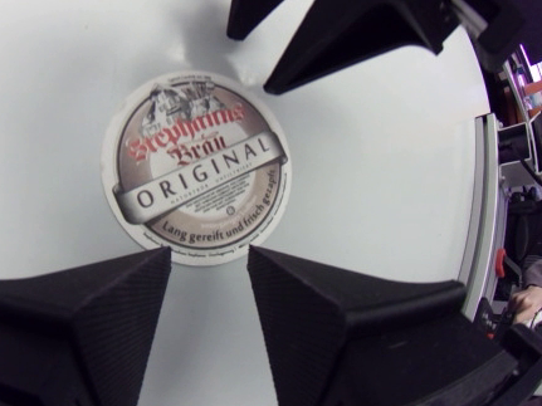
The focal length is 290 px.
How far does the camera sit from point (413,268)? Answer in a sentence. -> Point (413,268) sits about 22.7 cm away.
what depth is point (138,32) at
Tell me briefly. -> Close to 12.2 cm.
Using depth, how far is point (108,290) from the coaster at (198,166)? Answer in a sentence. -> They're about 9.5 cm apart.
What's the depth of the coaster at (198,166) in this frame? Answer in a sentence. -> The camera is 13.6 cm from the coaster at (198,166).
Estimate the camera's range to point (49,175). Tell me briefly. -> Looks like 9.9 cm.
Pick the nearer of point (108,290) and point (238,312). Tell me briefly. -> Point (108,290), by the look of it.
